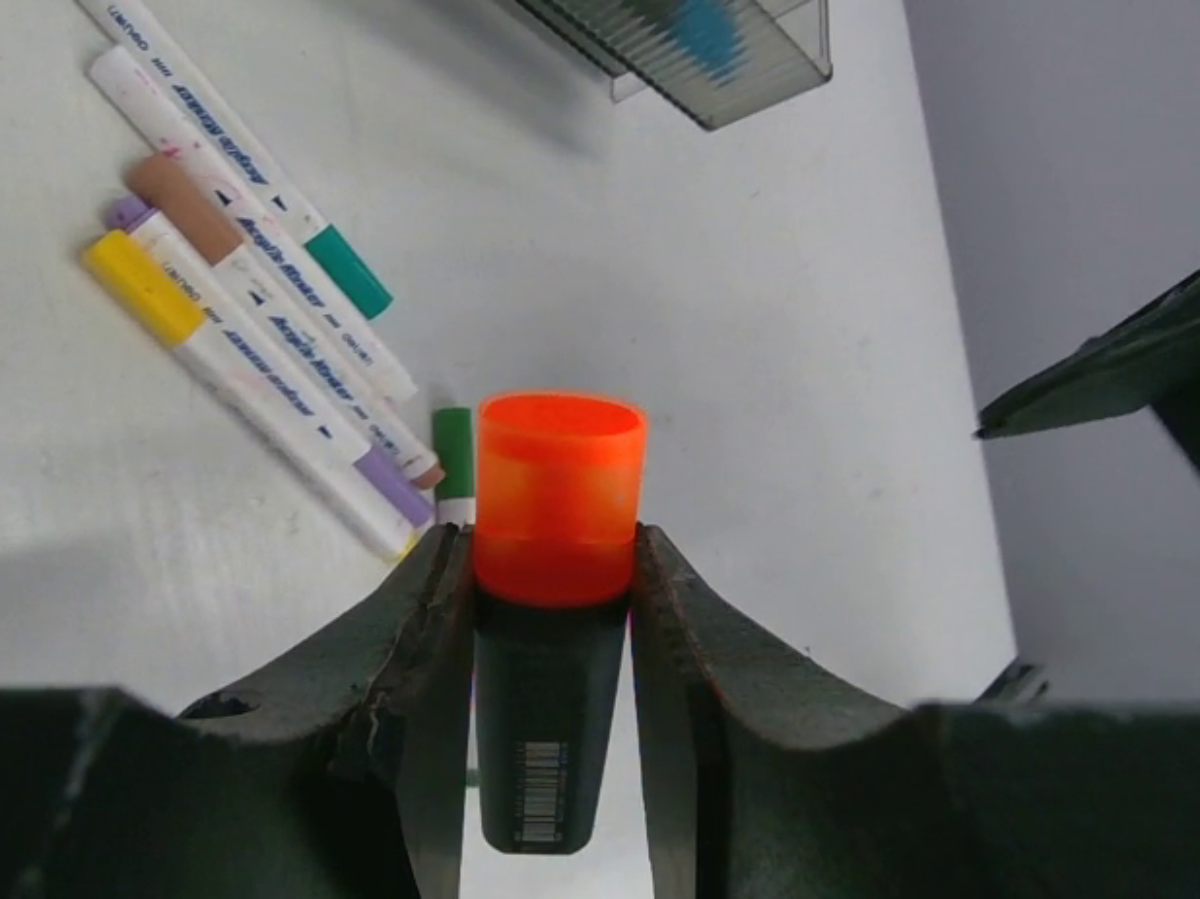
**Does a 1.4 cm opening suffice to grasp the orange cap at column 562, row 441 across its width?
[A] No [B] Yes**
[A]

**Where along the depth axis is the white marker at column 121, row 78, counting from the camera?
[A] 14 cm [B] 21 cm [C] 34 cm**
[B]

